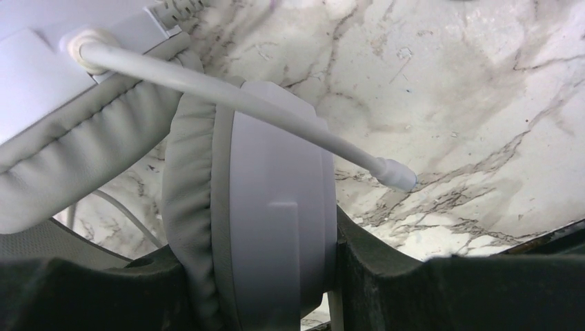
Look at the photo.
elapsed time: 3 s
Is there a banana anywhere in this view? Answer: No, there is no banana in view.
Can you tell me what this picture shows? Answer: A close-up of a pale headset with padded ear cushions and a thin microphone arm, with dark gripper fingers at the bottom edge.
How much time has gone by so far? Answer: 3 seconds
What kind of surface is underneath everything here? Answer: A white marble-patterned surface with grey-brown veins
